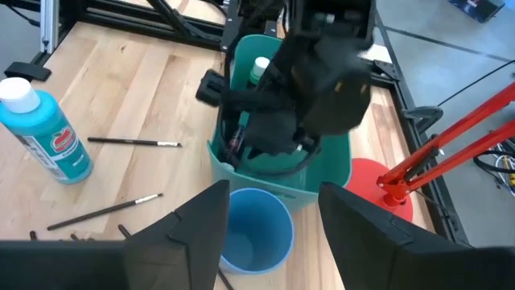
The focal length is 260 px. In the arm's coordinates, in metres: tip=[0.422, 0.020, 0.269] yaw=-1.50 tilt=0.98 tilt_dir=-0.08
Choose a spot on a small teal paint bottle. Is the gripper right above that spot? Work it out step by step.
Small teal paint bottle: pixel (33, 118)
Spot straight below the gripper: (229, 264)
Error right in the picture ≈ -0.207 m
Error up in the picture ≈ 0.122 m
Picture right, in the arm's axes = (cos(yaw), sin(yaw)) = (cos(-1.50), sin(-1.50)) = (0.071, -0.997)
Picture up, in the arm's axes = (-sin(yaw), cos(yaw)) = (0.997, 0.071)
Move = error right × picture right + error up × picture up = -0.207 × (0.071, -0.997) + 0.122 × (0.997, 0.071) = (0.107, 0.215) m
New position = tip + move = (0.422, 0.020) + (0.107, 0.215) = (0.529, 0.235) m
Length of the move = √(0.107² + 0.215²) = 0.240 m
Lined up (within 0.02 m)? 0.240 ≥ 0.02, so no
